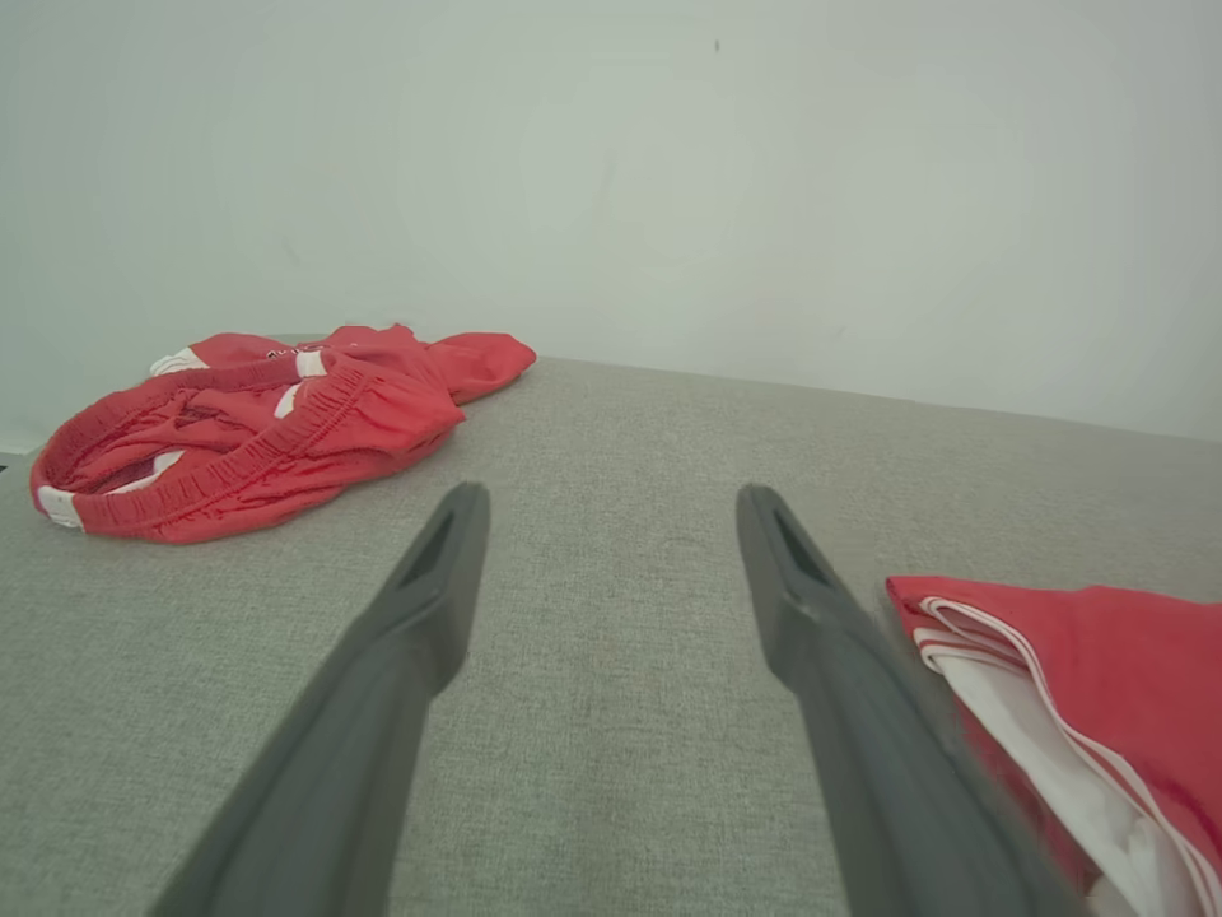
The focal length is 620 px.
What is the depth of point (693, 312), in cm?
66.4
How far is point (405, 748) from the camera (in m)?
0.07
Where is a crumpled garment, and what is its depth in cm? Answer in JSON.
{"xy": [284, 426], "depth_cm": 28.9}
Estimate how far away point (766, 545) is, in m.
0.09
